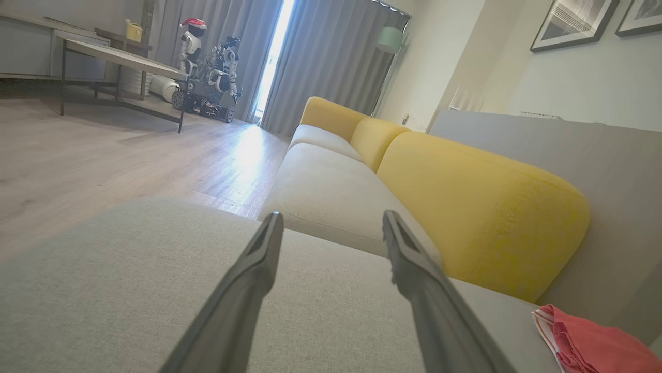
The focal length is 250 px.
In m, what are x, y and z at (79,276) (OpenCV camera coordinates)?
(-0.271, 0.085, 0.260)

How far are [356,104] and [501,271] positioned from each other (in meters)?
3.376

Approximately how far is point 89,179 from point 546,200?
5.413 feet

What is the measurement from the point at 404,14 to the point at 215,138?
3018mm

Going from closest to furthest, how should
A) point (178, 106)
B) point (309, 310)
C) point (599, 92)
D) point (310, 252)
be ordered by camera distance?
point (309, 310) < point (310, 252) < point (599, 92) < point (178, 106)

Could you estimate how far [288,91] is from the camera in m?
3.561

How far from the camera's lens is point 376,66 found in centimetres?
355.1

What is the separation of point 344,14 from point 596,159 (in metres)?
3.506

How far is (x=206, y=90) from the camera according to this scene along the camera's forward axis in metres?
2.964

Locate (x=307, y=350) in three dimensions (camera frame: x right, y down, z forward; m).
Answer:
(-0.024, 0.163, 0.268)

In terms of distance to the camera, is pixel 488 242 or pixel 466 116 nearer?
pixel 488 242

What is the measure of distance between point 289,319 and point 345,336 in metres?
0.070

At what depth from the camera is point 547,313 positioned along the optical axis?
17.51 inches

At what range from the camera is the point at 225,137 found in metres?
2.446

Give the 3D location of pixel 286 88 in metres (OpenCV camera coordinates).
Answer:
(-0.619, -1.533, 3.545)

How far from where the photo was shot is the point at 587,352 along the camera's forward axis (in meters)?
0.359

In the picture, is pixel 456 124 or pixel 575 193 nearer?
pixel 575 193

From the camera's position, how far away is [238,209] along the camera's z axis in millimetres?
1279

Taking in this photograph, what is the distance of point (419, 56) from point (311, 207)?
8.383 feet

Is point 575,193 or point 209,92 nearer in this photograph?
point 575,193

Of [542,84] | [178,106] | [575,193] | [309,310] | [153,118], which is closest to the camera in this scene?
[309,310]

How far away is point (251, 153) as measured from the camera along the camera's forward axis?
2278 millimetres

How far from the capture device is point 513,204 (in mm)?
673
